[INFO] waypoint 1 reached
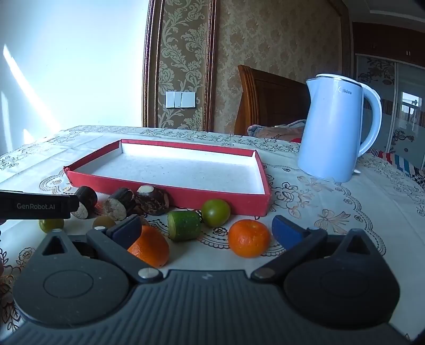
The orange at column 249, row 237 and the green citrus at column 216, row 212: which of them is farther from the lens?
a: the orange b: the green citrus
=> b
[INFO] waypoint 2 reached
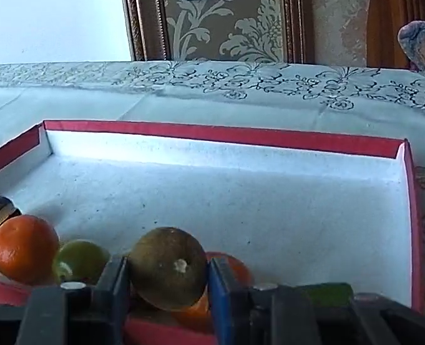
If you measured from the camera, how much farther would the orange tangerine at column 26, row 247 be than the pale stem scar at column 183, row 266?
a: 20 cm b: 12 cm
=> b
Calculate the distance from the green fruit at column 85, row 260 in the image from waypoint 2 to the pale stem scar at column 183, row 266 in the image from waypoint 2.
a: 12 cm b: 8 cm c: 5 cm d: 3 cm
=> a
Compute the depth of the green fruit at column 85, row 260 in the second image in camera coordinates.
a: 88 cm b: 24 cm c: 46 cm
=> b
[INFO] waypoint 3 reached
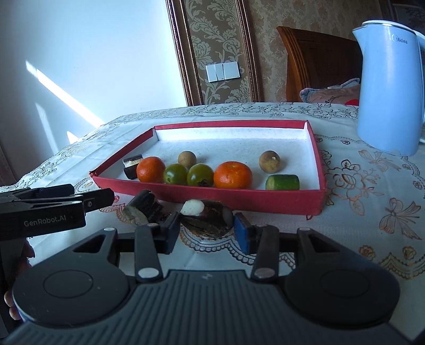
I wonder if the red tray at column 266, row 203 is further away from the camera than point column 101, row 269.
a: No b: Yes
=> b
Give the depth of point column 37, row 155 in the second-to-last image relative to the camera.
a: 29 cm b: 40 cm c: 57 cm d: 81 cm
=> b
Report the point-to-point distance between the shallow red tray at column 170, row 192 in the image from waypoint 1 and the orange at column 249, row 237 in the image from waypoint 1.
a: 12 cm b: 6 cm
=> a
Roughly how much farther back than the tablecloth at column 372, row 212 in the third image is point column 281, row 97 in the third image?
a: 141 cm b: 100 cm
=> b
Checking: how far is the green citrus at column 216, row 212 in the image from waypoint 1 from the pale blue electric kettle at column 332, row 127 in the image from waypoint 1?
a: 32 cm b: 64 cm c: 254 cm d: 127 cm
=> a
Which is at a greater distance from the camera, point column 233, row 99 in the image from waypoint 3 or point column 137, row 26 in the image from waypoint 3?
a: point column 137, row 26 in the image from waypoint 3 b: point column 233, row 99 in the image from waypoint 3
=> b
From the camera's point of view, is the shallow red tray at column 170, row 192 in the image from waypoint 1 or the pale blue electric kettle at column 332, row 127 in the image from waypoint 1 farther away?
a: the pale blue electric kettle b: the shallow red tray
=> a
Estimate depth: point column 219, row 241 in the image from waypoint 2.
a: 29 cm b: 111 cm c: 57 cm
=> a
